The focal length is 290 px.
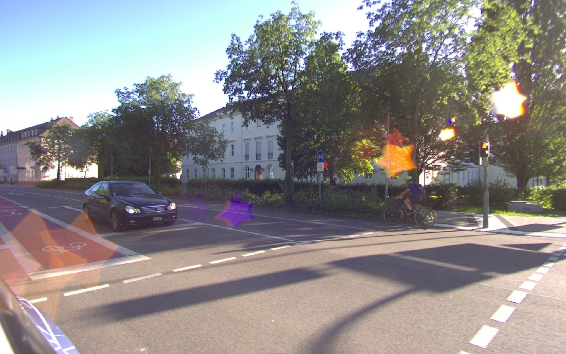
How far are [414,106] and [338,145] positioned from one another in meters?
10.9

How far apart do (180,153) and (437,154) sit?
853 inches

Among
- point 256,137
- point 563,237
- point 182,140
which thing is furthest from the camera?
point 256,137

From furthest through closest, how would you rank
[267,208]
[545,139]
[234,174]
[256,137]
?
[234,174] > [256,137] > [545,139] > [267,208]

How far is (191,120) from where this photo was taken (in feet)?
87.3

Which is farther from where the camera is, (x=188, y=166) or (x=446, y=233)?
(x=188, y=166)

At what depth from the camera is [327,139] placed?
2211cm

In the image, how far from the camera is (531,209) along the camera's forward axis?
16207mm

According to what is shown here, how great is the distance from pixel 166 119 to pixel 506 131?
89.1ft

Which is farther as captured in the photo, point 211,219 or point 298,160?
point 298,160

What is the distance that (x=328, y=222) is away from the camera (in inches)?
430

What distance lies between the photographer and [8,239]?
7.33m

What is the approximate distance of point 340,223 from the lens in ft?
35.2

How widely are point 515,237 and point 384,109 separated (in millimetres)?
6584

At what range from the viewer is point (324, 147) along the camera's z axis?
73.8 feet

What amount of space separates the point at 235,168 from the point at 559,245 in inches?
1851

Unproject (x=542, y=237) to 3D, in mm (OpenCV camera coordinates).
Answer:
(7742, 1751, 8622)

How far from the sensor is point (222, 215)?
1267 centimetres

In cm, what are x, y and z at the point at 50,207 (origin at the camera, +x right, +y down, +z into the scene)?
(-1181, 160, 1523)

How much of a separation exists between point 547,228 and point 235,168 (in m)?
44.9

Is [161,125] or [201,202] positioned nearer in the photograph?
[201,202]

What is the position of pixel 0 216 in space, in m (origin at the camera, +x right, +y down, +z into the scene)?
(-11.11, 1.58, 11.73)

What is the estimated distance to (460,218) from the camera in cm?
1248
